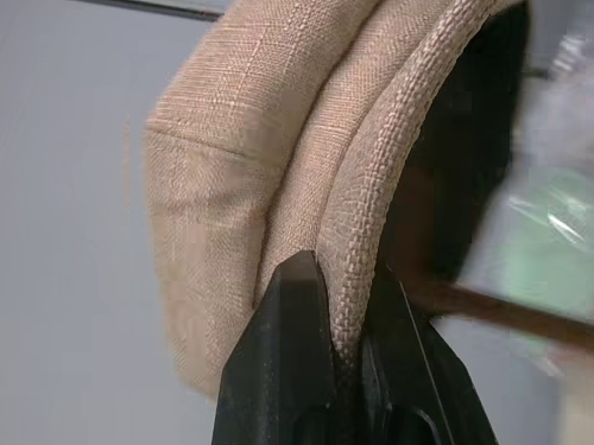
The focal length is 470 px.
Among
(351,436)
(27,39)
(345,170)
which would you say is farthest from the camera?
(27,39)

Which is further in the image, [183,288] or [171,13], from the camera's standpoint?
[171,13]

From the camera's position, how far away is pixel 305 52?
11.0 cm

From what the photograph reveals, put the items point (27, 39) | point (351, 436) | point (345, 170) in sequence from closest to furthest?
point (351, 436), point (345, 170), point (27, 39)

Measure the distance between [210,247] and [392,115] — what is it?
57 millimetres

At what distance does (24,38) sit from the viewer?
800 millimetres

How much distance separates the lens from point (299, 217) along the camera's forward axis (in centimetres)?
10.7

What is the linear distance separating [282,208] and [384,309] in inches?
1.75

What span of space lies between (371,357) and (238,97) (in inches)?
2.67

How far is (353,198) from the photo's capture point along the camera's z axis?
3.14 inches

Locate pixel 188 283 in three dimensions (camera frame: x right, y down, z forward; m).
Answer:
(-0.028, 0.016, 0.120)

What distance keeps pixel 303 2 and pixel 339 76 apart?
1.9 cm

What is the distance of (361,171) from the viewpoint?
0.08 metres

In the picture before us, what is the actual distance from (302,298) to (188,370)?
0.07 m

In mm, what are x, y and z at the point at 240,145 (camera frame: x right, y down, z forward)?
(-13, -18, 107)

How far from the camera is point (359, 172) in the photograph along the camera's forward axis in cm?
8.0

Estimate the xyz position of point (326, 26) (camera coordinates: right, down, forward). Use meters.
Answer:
(0.007, -0.046, 0.111)

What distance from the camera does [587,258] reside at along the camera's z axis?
47.6 cm

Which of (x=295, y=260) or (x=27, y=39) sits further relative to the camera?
(x=27, y=39)

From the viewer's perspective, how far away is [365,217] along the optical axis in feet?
0.25

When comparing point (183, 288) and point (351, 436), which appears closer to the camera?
point (351, 436)

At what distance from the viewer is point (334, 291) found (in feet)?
0.25
